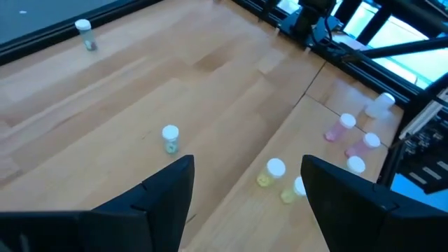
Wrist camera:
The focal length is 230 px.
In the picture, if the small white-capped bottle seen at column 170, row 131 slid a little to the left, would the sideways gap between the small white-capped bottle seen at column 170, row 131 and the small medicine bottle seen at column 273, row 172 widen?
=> yes
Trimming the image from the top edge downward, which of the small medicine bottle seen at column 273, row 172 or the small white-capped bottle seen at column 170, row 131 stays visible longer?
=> the small medicine bottle
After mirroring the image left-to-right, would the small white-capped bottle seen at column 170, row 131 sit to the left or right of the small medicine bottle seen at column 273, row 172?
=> right
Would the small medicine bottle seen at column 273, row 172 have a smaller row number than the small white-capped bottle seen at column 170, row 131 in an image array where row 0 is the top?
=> no
